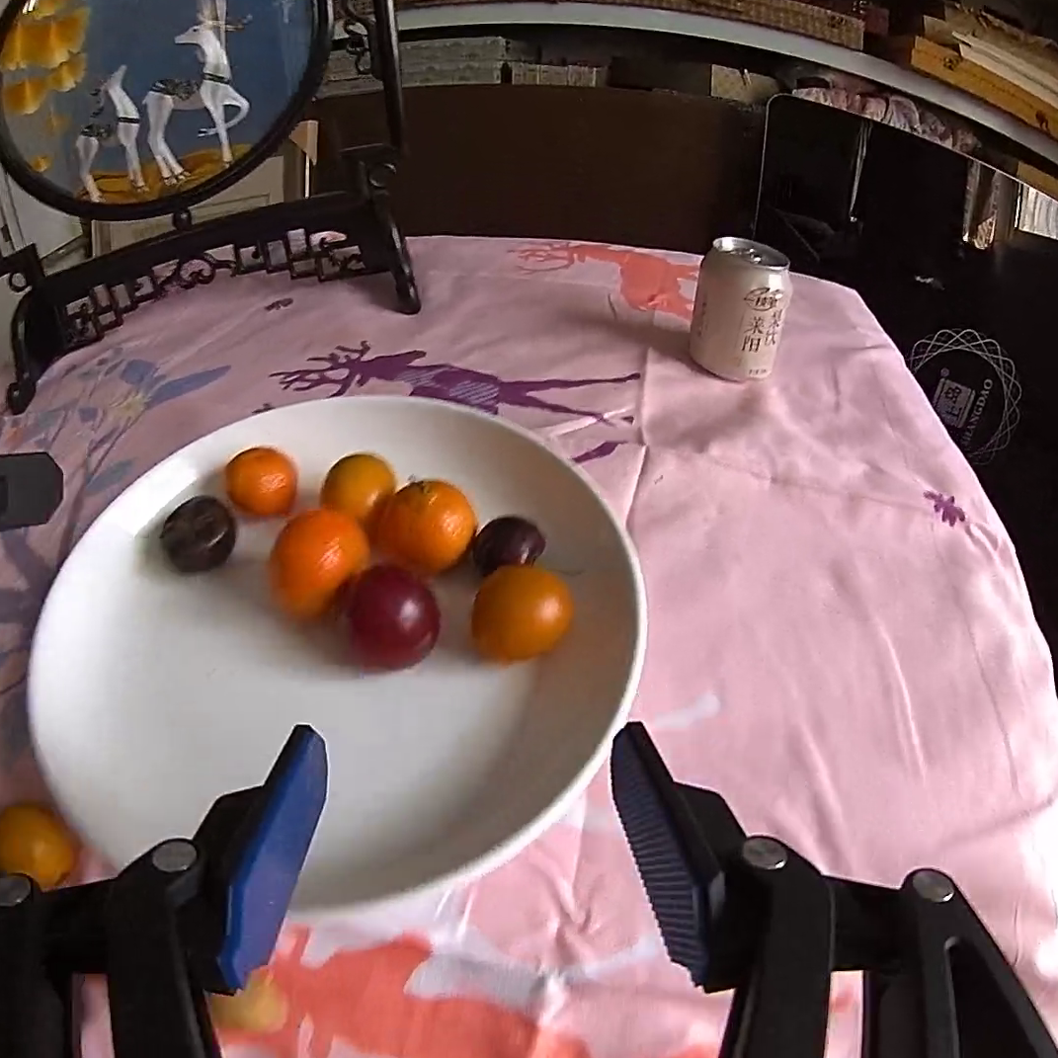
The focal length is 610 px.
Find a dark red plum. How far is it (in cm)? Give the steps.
Pixel: (392, 615)
Opposite edges: (391, 563), (391, 669)
Size in pixels = 669 − 563 = 106 px
Real size ≈ 3.8 cm
Distance = focal length × real size ÷ size in pixels = 610 × 3.8 ÷ 106 = 21.9 cm
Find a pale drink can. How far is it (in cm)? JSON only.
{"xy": [740, 308], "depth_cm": 33.2}
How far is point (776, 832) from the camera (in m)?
0.18
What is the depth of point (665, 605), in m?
0.25
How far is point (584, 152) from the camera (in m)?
0.87
